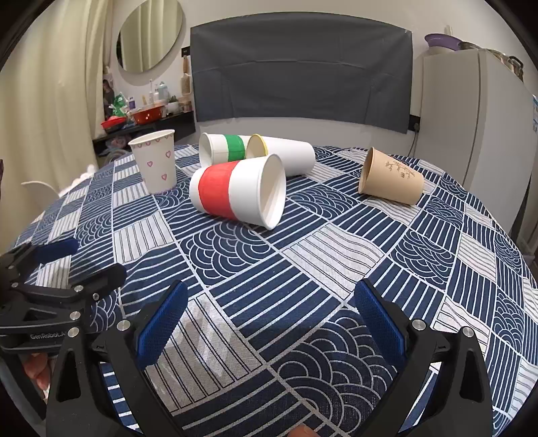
Prompt: Would pushing the heart-patterned paper cup at (x=152, y=149) away from the red-banded white cup at (x=247, y=190) send it rightward in this image?
Response: No.

Prompt: To make the centring error on the heart-patterned paper cup at (x=152, y=149) worse, should the camera be rotated left or right?
Response: Right.

